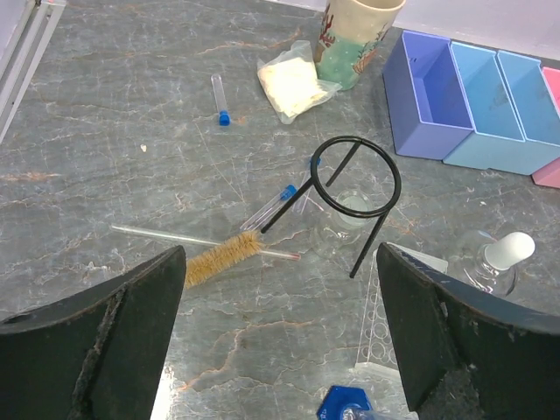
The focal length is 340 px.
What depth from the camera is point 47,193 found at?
36.2 cm

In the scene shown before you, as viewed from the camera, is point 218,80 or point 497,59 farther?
point 497,59

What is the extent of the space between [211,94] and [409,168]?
290 millimetres

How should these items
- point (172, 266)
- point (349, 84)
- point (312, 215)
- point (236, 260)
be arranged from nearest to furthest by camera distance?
point (172, 266) < point (236, 260) < point (312, 215) < point (349, 84)

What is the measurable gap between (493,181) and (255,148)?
1.140 feet

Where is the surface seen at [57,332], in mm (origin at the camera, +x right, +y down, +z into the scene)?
(-45, 24, 67)

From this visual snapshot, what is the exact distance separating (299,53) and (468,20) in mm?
372

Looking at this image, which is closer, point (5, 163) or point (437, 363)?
point (437, 363)

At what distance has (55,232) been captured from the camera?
0.346 metres

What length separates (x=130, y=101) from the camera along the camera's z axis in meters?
0.433

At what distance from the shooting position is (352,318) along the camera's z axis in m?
0.366

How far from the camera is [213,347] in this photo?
1.075ft

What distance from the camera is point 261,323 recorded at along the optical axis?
346 millimetres

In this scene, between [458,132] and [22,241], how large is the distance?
50.4 cm

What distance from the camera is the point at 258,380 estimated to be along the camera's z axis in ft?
1.060

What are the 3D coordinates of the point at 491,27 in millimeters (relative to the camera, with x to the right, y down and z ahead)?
(387, -344, 636)

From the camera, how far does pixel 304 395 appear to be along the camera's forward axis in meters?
0.325

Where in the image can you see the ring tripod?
[367,245]
